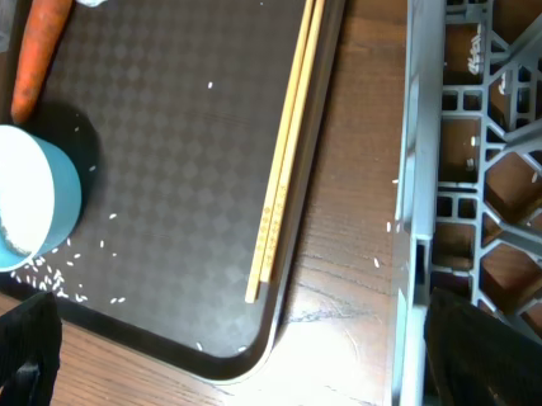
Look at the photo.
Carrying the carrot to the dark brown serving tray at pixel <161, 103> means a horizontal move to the right in the frame.
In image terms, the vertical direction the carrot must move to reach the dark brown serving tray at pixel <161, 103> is down.
